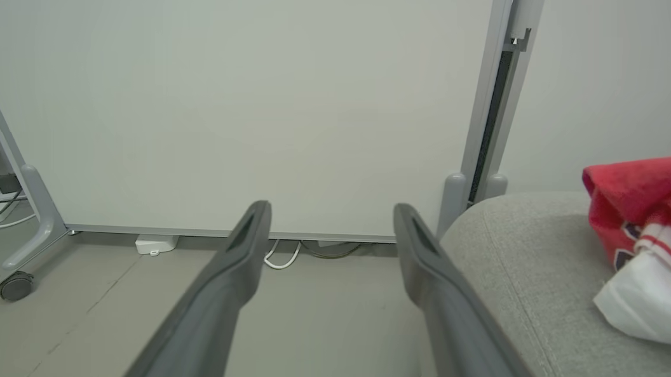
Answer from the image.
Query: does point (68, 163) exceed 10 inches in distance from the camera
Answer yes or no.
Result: yes
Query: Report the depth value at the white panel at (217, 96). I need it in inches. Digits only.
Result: 23.0
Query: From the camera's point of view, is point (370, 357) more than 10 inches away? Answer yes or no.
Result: yes
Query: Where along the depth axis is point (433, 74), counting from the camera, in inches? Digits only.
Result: 21.2
